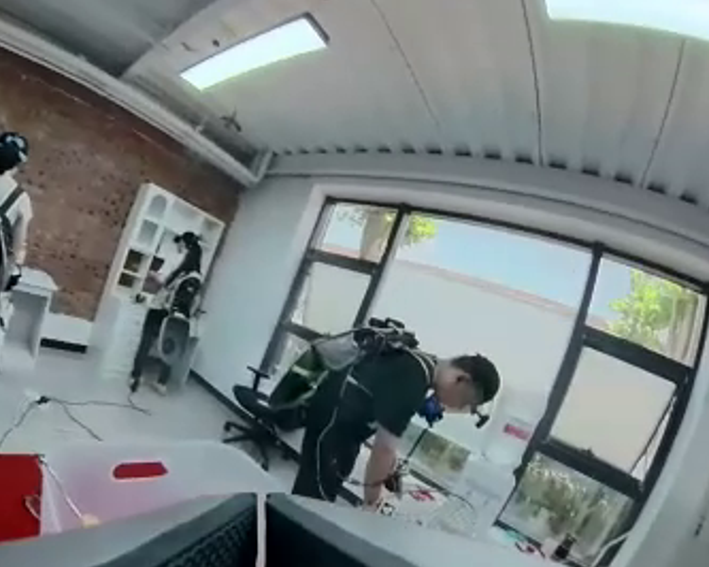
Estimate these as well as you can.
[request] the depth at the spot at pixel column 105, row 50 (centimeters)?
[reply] 229.1 centimeters.
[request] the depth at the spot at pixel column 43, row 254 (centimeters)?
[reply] 230.9 centimeters.
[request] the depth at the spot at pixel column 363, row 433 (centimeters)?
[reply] 135.2 centimeters.
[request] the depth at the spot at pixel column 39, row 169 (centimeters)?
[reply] 214.7 centimeters.
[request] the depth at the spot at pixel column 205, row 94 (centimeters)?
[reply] 298.4 centimeters.
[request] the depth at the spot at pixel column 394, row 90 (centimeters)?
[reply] 239.8 centimeters.
